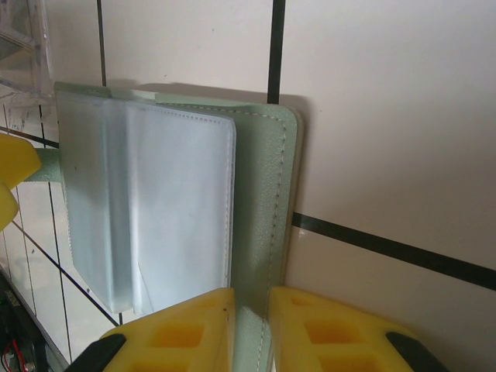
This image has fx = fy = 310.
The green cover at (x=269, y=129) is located 0.05 m from the end effector's fingertips.
